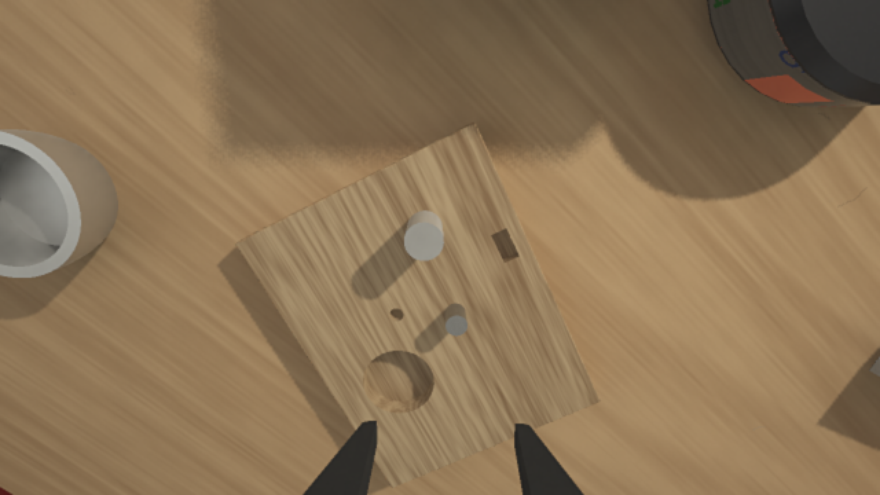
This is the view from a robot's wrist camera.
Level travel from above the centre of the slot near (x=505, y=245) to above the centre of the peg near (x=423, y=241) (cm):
3 cm
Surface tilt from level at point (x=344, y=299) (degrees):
0°
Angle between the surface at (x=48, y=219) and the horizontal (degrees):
0°
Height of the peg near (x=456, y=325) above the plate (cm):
1 cm
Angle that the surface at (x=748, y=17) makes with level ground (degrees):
90°
